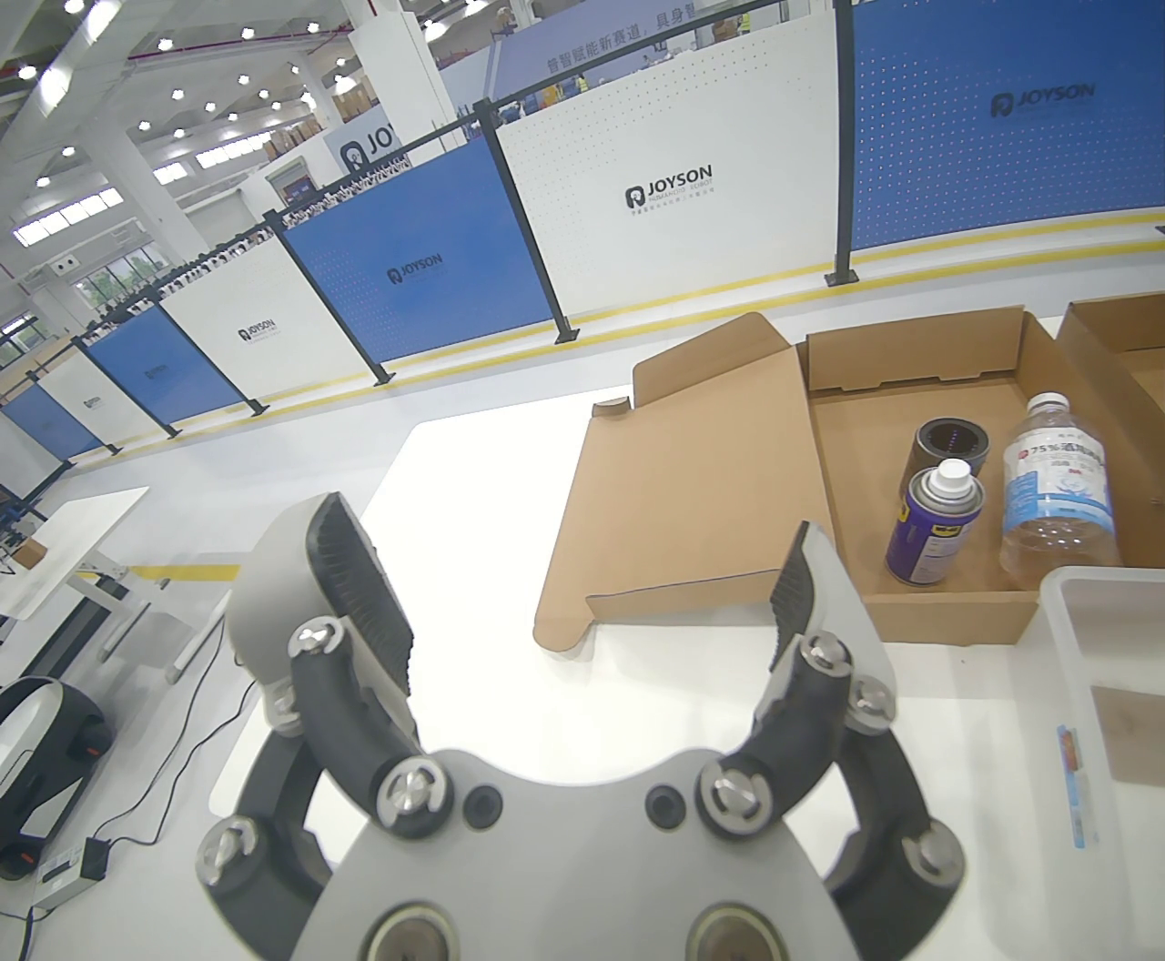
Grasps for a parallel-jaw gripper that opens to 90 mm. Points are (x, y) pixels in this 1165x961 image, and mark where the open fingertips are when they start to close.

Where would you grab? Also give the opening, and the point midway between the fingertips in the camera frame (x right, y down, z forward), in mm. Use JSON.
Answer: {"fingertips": [[883, 483], [1006, 521]], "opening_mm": 74, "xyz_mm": [249, 0, 286]}

